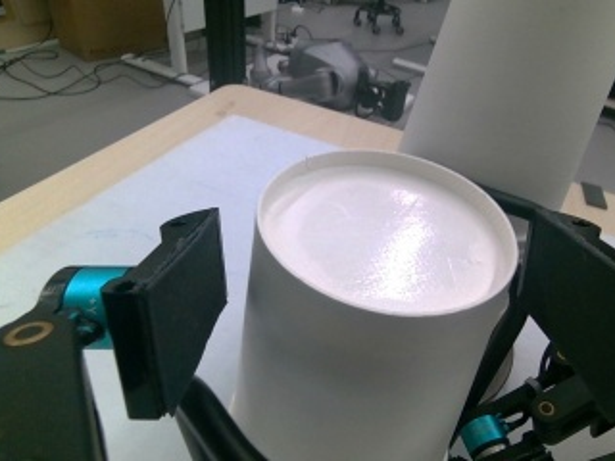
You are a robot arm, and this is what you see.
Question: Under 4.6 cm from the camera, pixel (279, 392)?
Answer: nope

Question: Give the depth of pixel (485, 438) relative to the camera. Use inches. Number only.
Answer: 5.6

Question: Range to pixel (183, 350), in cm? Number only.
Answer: 8.1

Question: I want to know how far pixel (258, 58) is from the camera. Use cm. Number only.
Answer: 224.5

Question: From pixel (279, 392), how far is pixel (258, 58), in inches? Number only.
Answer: 93.1

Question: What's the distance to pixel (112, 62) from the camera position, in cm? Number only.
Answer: 216.1

